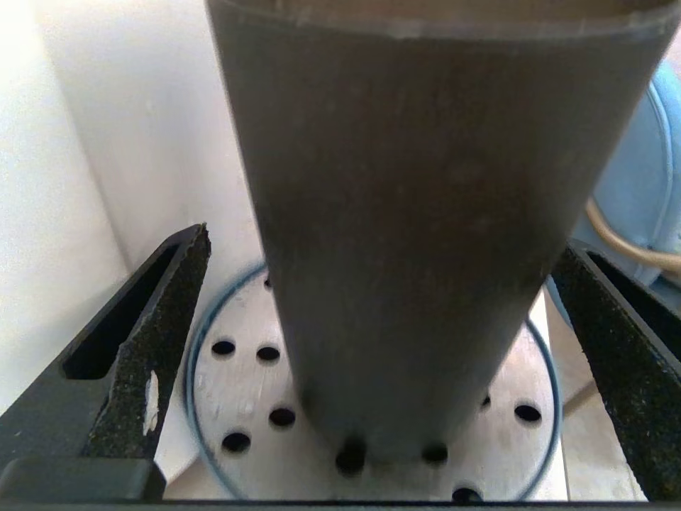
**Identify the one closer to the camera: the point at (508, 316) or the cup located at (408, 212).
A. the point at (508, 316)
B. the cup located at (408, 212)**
B

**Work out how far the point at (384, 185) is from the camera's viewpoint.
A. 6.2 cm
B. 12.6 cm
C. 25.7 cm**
A

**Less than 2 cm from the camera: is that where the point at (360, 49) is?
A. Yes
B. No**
B

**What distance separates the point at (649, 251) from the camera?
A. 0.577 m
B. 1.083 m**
A

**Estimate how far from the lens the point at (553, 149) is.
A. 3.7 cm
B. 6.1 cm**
B

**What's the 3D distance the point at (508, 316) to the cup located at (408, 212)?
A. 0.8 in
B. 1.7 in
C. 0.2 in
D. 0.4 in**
B

